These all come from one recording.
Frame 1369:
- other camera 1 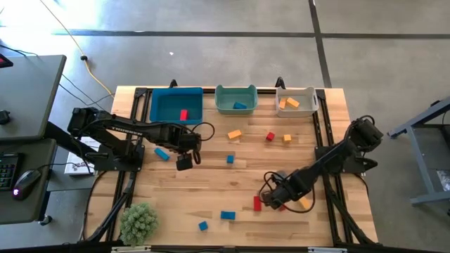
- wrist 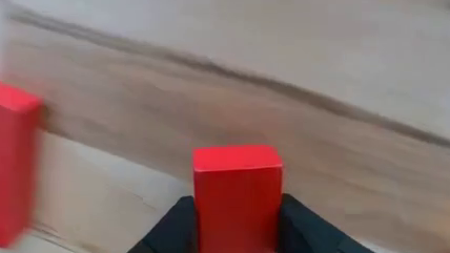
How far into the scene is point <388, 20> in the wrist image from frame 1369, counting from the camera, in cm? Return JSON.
{"answer_cm": 10.4}
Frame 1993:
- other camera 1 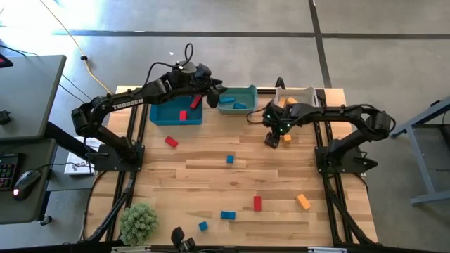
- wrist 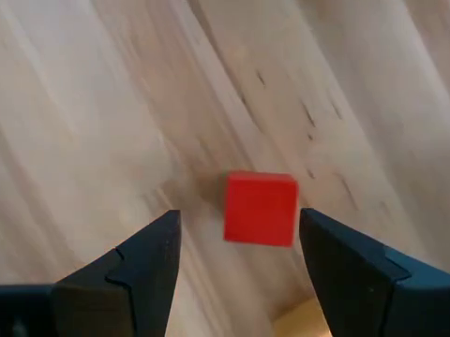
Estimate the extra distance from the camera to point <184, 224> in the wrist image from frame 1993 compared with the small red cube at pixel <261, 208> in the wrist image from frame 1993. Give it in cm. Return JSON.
{"answer_cm": 3.6}
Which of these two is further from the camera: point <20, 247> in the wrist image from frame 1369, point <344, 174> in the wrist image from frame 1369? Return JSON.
{"answer": "point <20, 247> in the wrist image from frame 1369"}
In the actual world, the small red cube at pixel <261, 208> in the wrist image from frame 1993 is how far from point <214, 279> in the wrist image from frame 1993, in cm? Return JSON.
{"answer_cm": 6.3}
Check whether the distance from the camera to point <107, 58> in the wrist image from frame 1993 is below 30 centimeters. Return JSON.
{"answer": true}
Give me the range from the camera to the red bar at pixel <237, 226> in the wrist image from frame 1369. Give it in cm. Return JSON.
{"answer_cm": 9.4}
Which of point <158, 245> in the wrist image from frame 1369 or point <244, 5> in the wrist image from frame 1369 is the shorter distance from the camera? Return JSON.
{"answer": "point <158, 245> in the wrist image from frame 1369"}
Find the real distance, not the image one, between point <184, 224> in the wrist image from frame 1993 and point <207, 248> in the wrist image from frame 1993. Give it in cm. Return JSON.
{"answer_cm": 1.8}
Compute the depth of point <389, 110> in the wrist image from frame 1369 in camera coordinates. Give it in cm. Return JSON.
{"answer_cm": 11.3}
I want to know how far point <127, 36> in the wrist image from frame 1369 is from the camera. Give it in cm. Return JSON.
{"answer_cm": 11.0}
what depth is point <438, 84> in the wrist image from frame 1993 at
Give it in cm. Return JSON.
{"answer_cm": 15.8}
